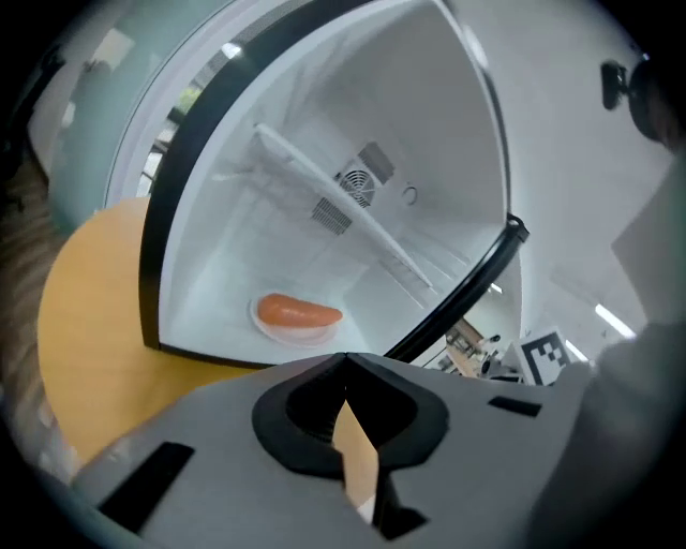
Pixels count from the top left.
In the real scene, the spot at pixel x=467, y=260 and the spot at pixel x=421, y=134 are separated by 9in, point to point.
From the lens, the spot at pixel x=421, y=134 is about 8in away.
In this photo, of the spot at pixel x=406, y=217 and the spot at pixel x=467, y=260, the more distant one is the spot at pixel x=406, y=217.
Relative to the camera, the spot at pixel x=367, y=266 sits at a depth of 18in.
